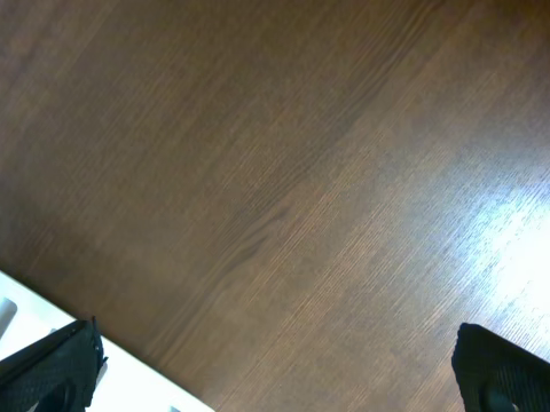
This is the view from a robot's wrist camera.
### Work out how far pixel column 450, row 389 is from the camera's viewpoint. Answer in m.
Roughly 0.379 metres

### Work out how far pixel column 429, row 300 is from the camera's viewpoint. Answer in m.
Roughly 0.377 metres

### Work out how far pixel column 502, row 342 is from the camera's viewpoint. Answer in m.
Roughly 0.078 metres

